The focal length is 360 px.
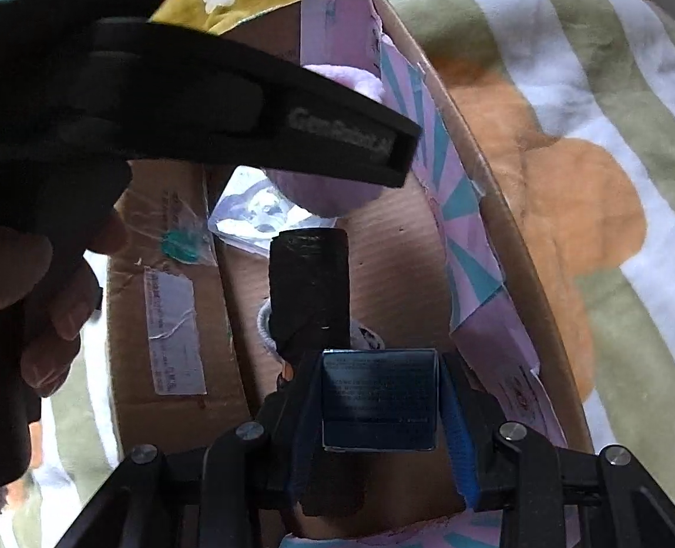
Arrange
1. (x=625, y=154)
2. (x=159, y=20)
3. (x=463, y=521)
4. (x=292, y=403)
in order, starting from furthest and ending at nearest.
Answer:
(x=159, y=20)
(x=625, y=154)
(x=463, y=521)
(x=292, y=403)

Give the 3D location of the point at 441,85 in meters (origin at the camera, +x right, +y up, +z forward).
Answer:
(0.040, 0.076, 0.126)

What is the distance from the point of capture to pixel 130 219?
0.525ft

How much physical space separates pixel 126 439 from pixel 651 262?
0.30m

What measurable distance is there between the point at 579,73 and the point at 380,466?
315 mm

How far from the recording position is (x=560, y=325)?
17.4cm

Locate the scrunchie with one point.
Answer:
(325, 194)

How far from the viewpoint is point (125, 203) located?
0.16 metres

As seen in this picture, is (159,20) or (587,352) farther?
(159,20)

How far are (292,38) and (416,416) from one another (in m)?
0.23

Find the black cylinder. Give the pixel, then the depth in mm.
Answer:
(310, 276), 152 mm

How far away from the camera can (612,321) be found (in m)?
0.17

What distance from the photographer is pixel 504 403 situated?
136mm

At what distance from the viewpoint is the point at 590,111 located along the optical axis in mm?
209

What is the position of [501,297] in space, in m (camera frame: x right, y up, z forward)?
(0.052, -0.008, 0.106)

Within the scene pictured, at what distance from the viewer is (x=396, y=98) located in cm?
18.3

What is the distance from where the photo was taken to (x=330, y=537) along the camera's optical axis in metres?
0.16

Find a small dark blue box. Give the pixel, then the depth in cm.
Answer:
[378, 399], 10.2 cm

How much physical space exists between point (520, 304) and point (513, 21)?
247mm

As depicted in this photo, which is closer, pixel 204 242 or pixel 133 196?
pixel 133 196
